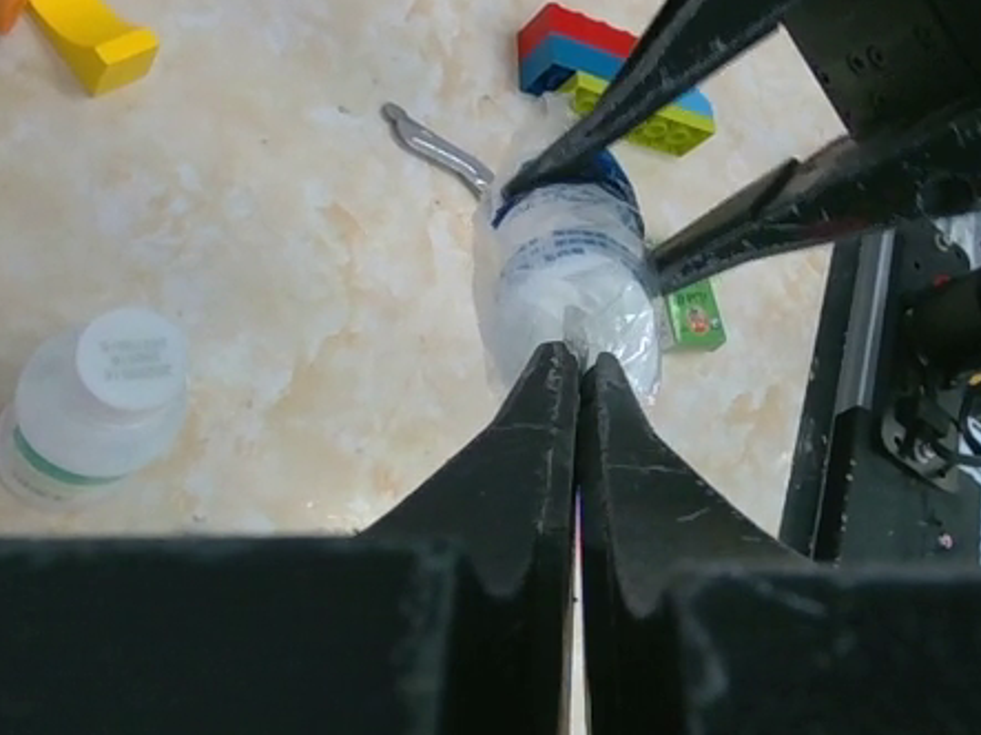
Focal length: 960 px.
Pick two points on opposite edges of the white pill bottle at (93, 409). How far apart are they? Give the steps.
Actual size ≈ 4.5 cm
Edges: (60, 335), (124, 477)
Size in the image = √((124 - 60)² + (477 - 335)²) = 156 px
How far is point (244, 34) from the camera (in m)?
0.43
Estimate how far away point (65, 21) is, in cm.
36.8
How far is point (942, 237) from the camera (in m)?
0.69
